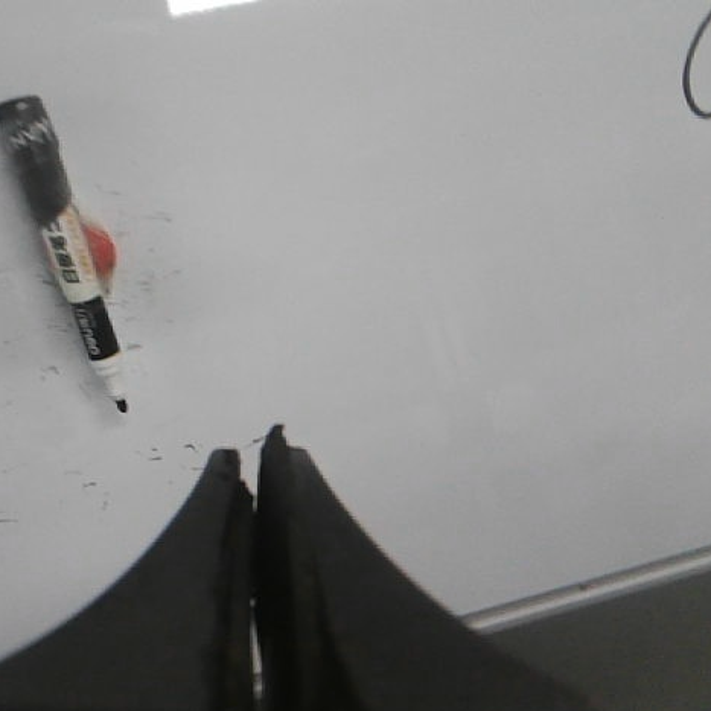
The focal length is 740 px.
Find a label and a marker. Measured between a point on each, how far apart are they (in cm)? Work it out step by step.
Label: pixel (67, 247), depth ≈ 30.7 cm
Marker: pixel (26, 133), depth ≈ 28.6 cm
Offset across the image ≈ 4.2 cm
Depth offset = 30.7 − 28.6 = 2.1 cm
Straight-line distance = √(offset across the image² + depth offset²) = √(4.2² + 2.1²) = 4.7 cm
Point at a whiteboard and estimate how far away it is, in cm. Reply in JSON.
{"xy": [433, 236], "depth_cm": 36.0}
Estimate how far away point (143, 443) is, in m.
0.38
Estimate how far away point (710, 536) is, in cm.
45.7
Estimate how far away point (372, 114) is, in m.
0.33
